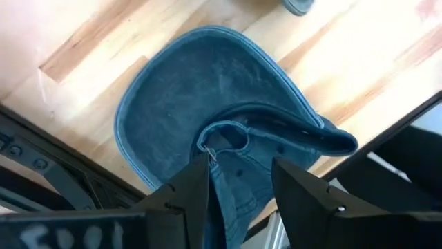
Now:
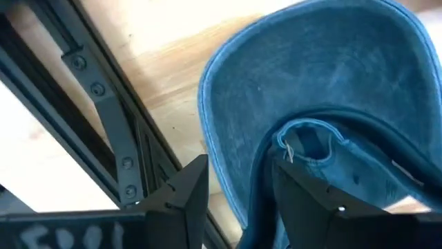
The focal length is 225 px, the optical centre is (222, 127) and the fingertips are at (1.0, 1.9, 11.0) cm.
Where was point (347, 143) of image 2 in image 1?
[249, 130]
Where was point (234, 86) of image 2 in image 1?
[146, 122]
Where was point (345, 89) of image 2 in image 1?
[232, 91]
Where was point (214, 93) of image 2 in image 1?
[130, 134]
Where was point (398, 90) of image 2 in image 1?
[262, 81]
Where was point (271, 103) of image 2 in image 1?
[184, 121]
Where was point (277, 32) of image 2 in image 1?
[163, 69]
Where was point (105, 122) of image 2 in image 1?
[58, 186]
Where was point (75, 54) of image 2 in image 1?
[9, 146]
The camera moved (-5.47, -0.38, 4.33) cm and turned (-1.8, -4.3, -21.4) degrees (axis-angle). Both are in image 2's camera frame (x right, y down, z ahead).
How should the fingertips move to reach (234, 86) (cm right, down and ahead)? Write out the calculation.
In image 1: (146, 122)
Lens distortion: small
With the camera's turn undone = (146, 122) rotated by (1.8, 4.3, 21.4) degrees = (172, 91)
Shift in x = 172 - 234 = -62 px
Pixels from centre = 172 - 222 = -50 px
Depth = (focal length * move right - pixels from centre * move ahead) / shift = (225 * (-5.47) - (-50) * 4.33) / (-62) = (-1230.75 - (-216.5)) / (-62) = -1014.25 / (-62) = 16.4 cm
Right of the camera = (x - centre x) * depth / focal length = (234 - 222) * 16.4 / 225 = 0.9 cm
Down from the camera = (y - centre y) * depth / focal length = (86 - 127) * 16.4 / 225 = -3.0 cm
Offset = (right, down, depth) - fingertips = (0.9, -3.0, 16.4) - (1.0, 1.9, 11.0) = (-0.1, -4.9, 5.4) cm
Between the fingers? no
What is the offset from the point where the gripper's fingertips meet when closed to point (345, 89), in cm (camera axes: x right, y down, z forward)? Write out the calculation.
In image 1: (232, 91)
Lens distortion: small
With the camera's turn undone = (232, 91) rotated by (1.8, 4.3, 21.4) degrees = (263, 93)
Shift in x = 263 - 345 = -82 px
Pixels from centre = 263 - 222 = 41 px
Depth = (focal length * move right - pixels from centre * move ahead) / shift = (225 * (-5.47) - 41 * 4.33) / (-82) = (-1230.75 - 177.53) / (-82) = -1408.28 / (-82) = 17.2 cm
Right of the camera = (x - centre x) * depth / focal length = (345 - 222) * 17.2 / 225 = 9.4 cm
Down from the camera = (y - centre y) * depth / focal length = (89 - 127) * 17.2 / 225 = -2.9 cm
Offset = (right, down, depth) - fingertips = (9.4, -2.9, 17.2) - (1.0, 1.9, 11.0) = (8.4, -4.8, 6.2) cm
Between the fingers? no
